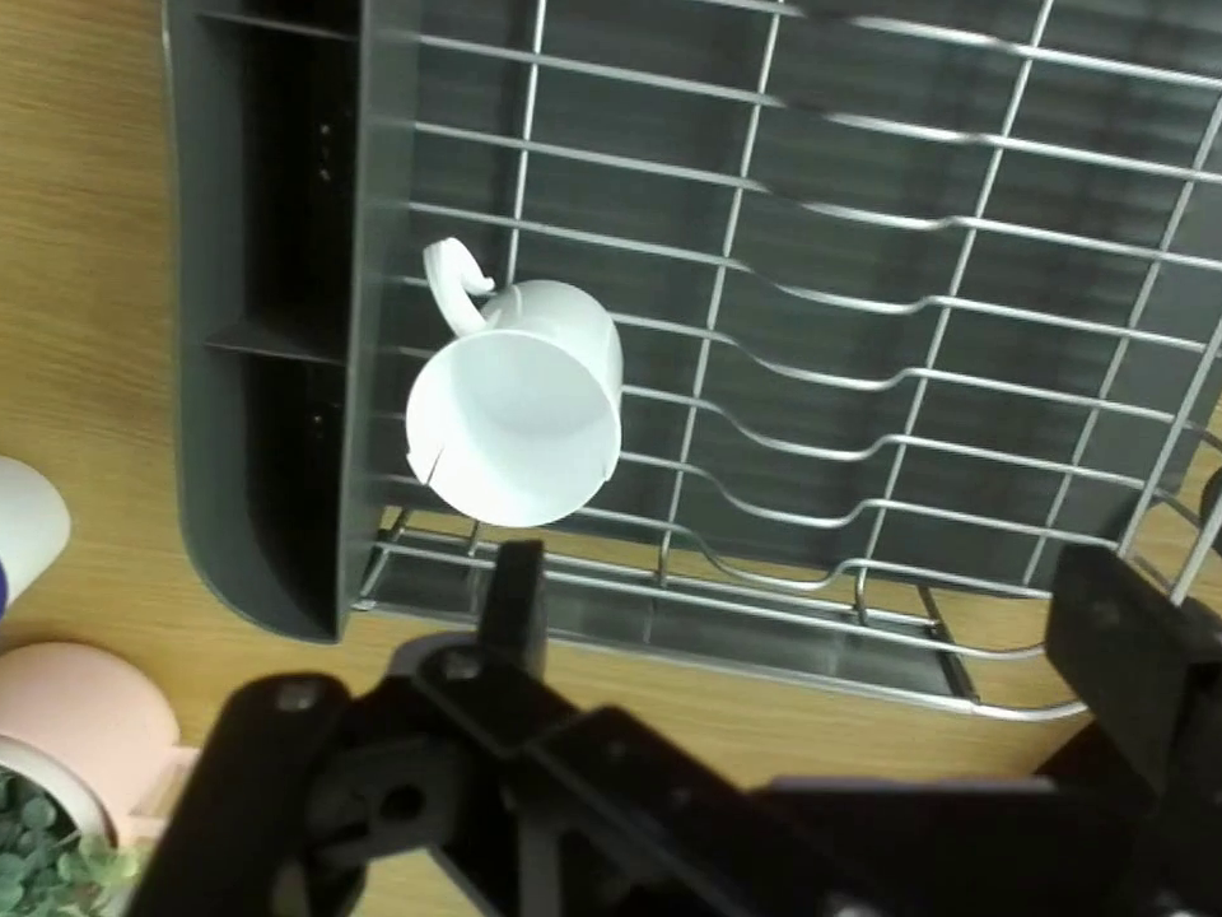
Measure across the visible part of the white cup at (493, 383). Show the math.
Physical size ≈ 6.6 cm
Edges: (419, 375), (620, 398)
Size in pixels = √((620 − 419)² + (398 − 375)²) = 202 px
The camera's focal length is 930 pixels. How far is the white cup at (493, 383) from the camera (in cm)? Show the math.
Depth = focal length × physical size ÷ size in pixels = 930 × 6.6 ÷ 202 = 30.4 cm
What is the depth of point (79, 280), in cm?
43.7
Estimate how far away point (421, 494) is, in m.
0.426
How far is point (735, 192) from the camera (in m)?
0.374
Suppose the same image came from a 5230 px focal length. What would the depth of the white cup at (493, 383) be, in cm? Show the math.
Depth = focal length × physical size ÷ size in pixels = 5230 × 6.6 ÷ 202 = 170.9 cm
